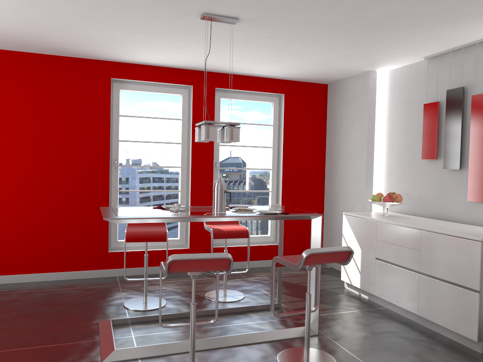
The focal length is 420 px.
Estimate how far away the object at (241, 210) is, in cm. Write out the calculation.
Opposite edges: (230, 209), (253, 210)
Actual size: about 19.5 cm
Size in pixels = sqrt((253 - 230)^2 + (210 - 209)^2) = 23 px
Distance from the camera = focal length * actual size / size in pixels = 420 * 19.5 / 23 = 356.1 cm
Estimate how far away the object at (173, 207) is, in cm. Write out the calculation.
Opposite edges: (162, 207), (186, 207)
Actual size: about 20.7 cm
Size in pixels = 186 - 162 = 24 px
Distance from the camera = focal length * actual size / size in pixels = 420 * 20.7 / 24 = 362.2 cm
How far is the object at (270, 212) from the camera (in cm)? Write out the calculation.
Opposite edges: (256, 211), (281, 212)
Actual size: about 20.4 cm
Size in pixels = sqrt((281 - 256)^2 + (212 - 211)^2) = 25 px
Distance from the camera = focal length * actual size / size in pixels = 420 * 20.4 / 25 = 342.7 cm
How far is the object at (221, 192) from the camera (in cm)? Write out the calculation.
Opposite edges: (220, 177), (219, 212)
Actual size: about 29.8 cm
Size in pixels = sqrt((220 - 219)^2 + (212 - 177)^2) = 35 px
Distance from the camera = focal length * actual size / size in pixels = 420 * 29.8 / 35 = 357.6 cm
